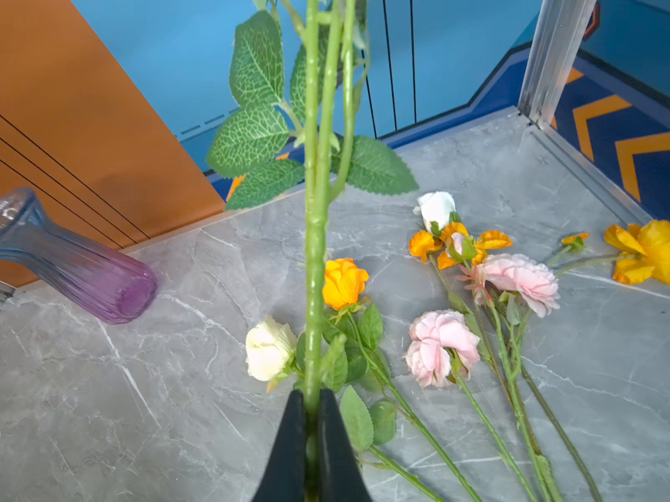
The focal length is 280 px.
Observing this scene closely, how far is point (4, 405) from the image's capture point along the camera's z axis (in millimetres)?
438

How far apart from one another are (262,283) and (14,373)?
19.58 inches

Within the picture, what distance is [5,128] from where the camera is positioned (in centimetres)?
37.9

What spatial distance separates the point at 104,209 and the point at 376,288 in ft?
1.791

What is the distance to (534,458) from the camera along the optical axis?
26.0 cm

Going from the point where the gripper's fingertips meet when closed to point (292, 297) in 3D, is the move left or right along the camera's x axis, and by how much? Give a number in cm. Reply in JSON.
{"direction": "left", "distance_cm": 5.5}

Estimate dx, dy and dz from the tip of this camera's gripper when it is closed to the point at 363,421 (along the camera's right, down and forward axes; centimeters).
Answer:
(3.6, 11.2, 19.5)

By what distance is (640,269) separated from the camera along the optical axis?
1.028 ft

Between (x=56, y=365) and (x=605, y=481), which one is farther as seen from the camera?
(x=56, y=365)

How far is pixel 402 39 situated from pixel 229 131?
1.345 ft

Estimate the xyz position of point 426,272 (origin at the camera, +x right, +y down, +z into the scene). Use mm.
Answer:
(116, 25, 379)

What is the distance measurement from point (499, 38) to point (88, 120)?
0.634m

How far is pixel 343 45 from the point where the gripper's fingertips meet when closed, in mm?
110

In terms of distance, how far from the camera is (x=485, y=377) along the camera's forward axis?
30.6 cm

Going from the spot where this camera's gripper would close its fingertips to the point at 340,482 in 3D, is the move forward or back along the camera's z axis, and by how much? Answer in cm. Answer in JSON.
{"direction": "back", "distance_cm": 3.4}

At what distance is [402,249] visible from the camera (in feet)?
1.331

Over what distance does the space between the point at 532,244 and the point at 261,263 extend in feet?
1.224

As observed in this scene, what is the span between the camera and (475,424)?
0.946 feet

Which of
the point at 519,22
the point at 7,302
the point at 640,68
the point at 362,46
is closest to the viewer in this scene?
the point at 362,46

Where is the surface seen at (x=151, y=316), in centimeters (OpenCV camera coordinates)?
(-31.5, 10.4, 45.9)

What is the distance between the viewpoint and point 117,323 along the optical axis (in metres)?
0.455

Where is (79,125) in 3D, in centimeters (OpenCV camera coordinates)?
(-39.6, -18.3, 39.8)

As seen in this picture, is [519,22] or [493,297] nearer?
[493,297]

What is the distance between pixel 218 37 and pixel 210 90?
2.75 inches

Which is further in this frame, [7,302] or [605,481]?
[7,302]

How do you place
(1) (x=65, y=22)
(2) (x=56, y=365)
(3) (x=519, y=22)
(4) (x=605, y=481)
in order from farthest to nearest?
(2) (x=56, y=365) > (3) (x=519, y=22) > (1) (x=65, y=22) > (4) (x=605, y=481)

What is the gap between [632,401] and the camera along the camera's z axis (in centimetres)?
27.4
